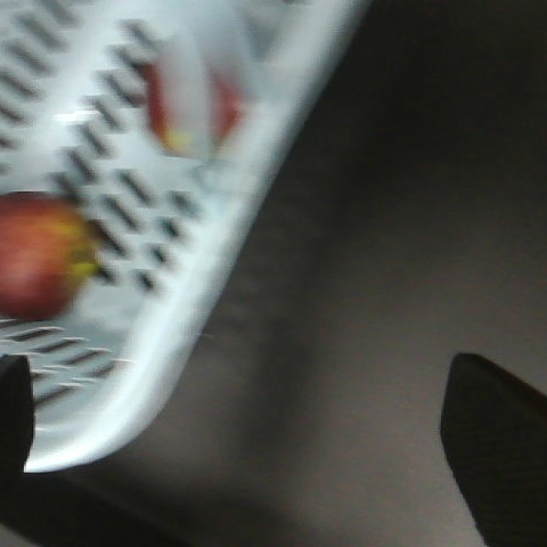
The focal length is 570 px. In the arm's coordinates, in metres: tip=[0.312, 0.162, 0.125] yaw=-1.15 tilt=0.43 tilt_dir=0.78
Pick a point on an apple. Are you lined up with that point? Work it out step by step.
Apple: at (21, 247)
Spot straight below the gripper: (291, 317)
Error right in the picture ≈ -0.140 m
Error up in the picture ≈ 0.038 m
Picture right, in the arm's axes = (cos(yaw), sin(yaw)) = (cos(-1.15), sin(-1.15)) = (0.408, -0.913)
Picture up, in the arm's axes = (-sin(yaw), cos(yaw)) = (0.913, 0.408)
Move = error right × picture right + error up × picture up = -0.140 × (0.408, -0.913) + 0.038 × (0.913, 0.408) = (-0.022, 0.143) m
New position = tip + move = (0.312, 0.162) + (-0.022, 0.143) = (0.290, 0.305) m
Distance to move = √((-0.022)² + 0.143²) = 0.145 m
Lined up (within 0.02 m)? 0.145 ≥ 0.02, so no
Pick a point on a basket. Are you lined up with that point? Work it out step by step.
Basket: at (3, 96)
Spot straight below the gripper: (291, 317)
Error right in the picture ≈ -0.149 m
Error up in the picture ≈ 0.117 m
Picture right, in the arm's axes = (cos(yaw), sin(yaw)) = (cos(-1.15), sin(-1.15)) = (0.408, -0.913)
Picture up, in the arm's axes = (-sin(yaw), cos(yaw)) = (0.913, 0.408)
Move = error right × picture right + error up × picture up = -0.149 × (0.408, -0.913) + 0.117 × (0.913, 0.408) = (0.046, 0.184) m
New position = tip + move = (0.312, 0.162) + (0.046, 0.184) = (0.358, 0.346) m
Distance to move = √(0.046² + 0.184²) = 0.190 m
Lined up (within 0.02 m)? 0.190 ≥ 0.02, so no
